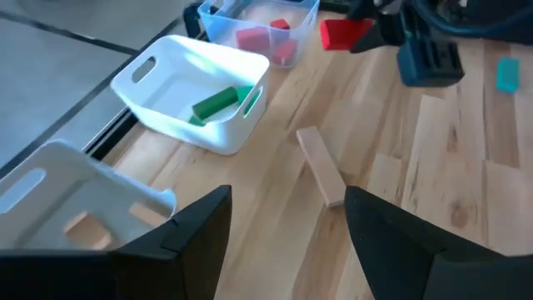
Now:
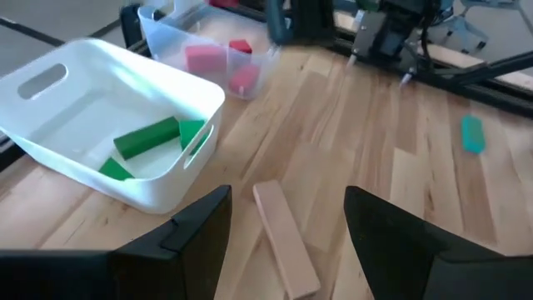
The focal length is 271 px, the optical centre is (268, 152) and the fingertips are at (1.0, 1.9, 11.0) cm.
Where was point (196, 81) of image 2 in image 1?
[246, 55]
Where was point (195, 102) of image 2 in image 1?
[246, 72]
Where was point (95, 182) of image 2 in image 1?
[185, 134]
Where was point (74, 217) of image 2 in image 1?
[173, 160]
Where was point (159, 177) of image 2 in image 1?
[228, 119]
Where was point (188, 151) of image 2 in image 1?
[245, 105]
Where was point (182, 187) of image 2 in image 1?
[244, 133]
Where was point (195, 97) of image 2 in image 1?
[246, 68]
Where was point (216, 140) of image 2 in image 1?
[265, 101]
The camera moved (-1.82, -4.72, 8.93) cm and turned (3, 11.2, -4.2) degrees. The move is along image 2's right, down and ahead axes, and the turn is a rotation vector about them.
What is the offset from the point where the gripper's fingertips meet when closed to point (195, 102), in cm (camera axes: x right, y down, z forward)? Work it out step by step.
Same point in image 1: (246, 72)
Lens distortion: small, but the parallax is too slight for a reliable depth
Depth ≈ 32.0 cm
Right of the camera = (x - centre x) * depth / focal length = (195 - 268) * 32.0 / 271 = -8.6 cm
Down from the camera = (y - centre y) * depth / focal length = (102 - 152) * 32.0 / 271 = -5.9 cm
Offset = (right, down, depth) - fingertips = (-8.6, -5.9, 32.0) - (1.0, 1.9, 11.0) = (-9.6, -7.8, 21.0) cm
Between the fingers? no
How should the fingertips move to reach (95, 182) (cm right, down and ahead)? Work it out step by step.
Same point in image 1: (185, 134)
Lens distortion: small
With the camera's turn undone = (185, 134) rotated by (-3, -11.2, 4.2) degrees = (124, 139)
Shift in y = 139 - 182 = -43 px
Pixels from centre = 139 - 152 = -13 px
Depth = (focal length * move down - pixels from centre * move ahead) / shift = (271 * (-4.72) - (-13) * 8.93) / (-43) = (-1279.12 - (-116.09)) / (-43) = -1163.03 / (-43) = 27.0 cm
Right of the camera ≈ -17.4 cm
Down from the camera ≈ 3.0 cm
Offset = (right, down, depth) - fingertips = (-17.4, 3.0, 27.0) - (1.0, 1.9, 11.0) = (-18.4, 1.1, 16.0) cm
Between the fingers? no
